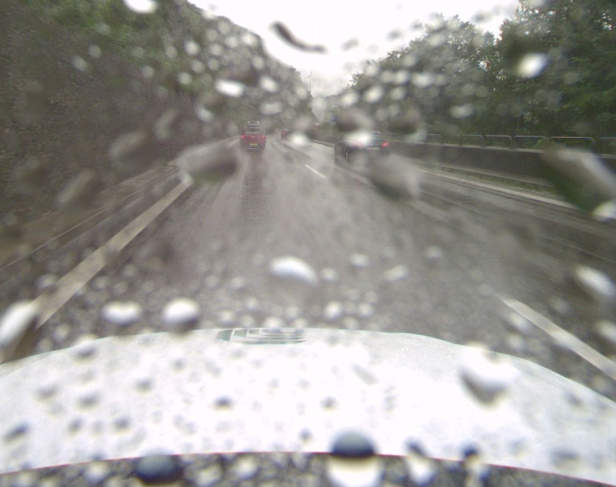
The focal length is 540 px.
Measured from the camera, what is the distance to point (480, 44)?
196ft

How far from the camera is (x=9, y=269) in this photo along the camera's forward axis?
211 inches

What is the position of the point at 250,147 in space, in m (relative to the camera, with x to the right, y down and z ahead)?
(-3.78, -6.16, 34.44)

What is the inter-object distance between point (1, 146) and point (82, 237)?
171cm

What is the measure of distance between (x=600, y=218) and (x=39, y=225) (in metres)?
8.84

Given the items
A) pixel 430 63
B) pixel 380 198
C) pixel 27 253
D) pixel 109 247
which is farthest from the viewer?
pixel 430 63

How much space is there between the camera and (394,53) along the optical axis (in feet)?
241

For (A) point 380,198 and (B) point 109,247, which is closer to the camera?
(B) point 109,247

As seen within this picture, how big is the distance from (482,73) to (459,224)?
2012 inches

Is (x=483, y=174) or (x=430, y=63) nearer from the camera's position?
(x=483, y=174)

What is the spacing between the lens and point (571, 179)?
548 inches

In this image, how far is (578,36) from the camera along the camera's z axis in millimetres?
33045

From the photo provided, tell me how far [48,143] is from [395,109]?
5141 centimetres

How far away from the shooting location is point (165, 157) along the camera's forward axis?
19183 mm

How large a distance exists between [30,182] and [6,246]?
216 cm

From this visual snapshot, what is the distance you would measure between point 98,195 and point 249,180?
2421 cm

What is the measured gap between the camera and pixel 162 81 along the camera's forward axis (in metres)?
24.6

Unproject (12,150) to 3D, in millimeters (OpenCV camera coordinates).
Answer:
(-4402, -1331, 7537)

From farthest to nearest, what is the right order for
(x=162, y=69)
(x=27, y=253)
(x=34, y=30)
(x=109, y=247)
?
(x=162, y=69), (x=34, y=30), (x=109, y=247), (x=27, y=253)

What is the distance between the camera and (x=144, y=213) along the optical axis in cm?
953

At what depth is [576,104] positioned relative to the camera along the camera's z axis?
31.3 m

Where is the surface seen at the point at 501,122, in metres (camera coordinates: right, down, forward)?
(15.94, -10.09, 45.75)

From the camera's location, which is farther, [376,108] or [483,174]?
[376,108]
